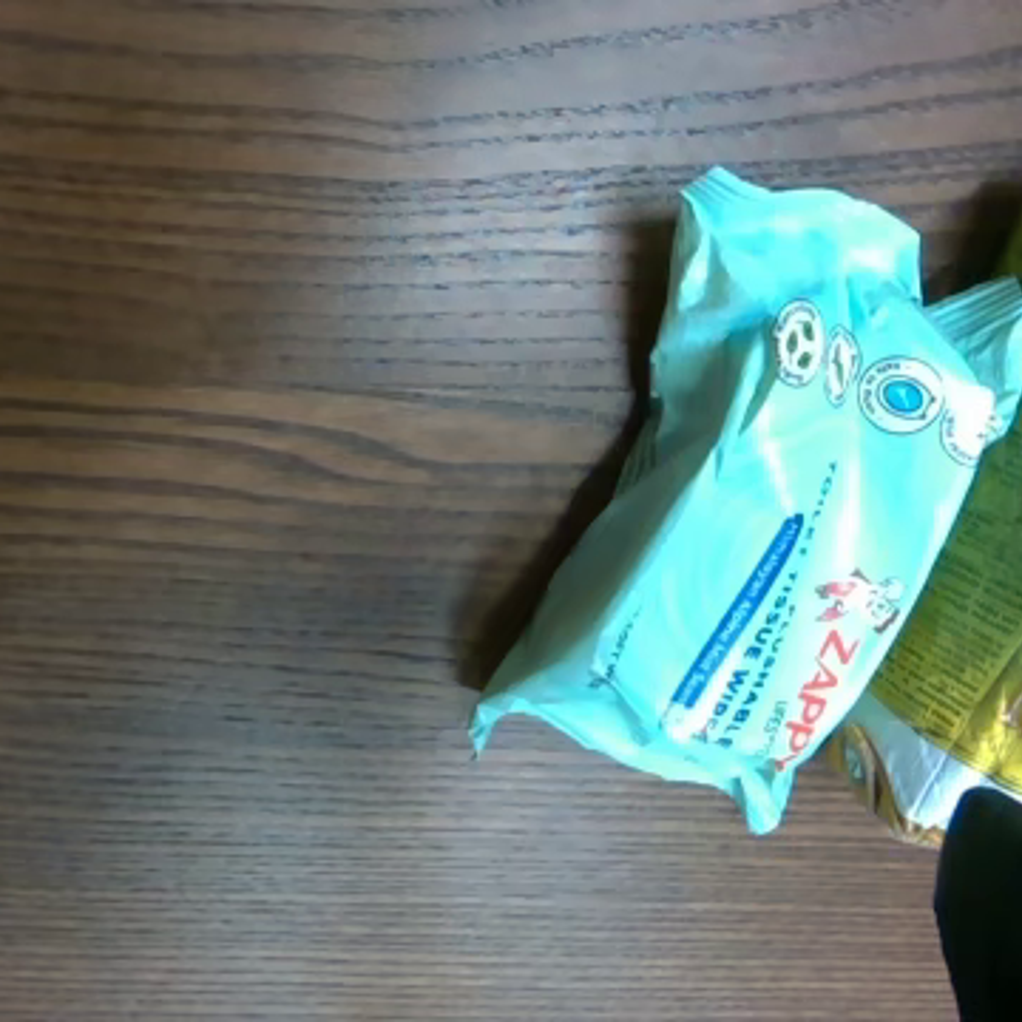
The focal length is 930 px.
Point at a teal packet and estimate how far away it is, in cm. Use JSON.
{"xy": [836, 393], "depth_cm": 15.9}
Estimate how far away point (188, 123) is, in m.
0.17
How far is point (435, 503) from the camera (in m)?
0.19
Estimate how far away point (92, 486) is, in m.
0.19
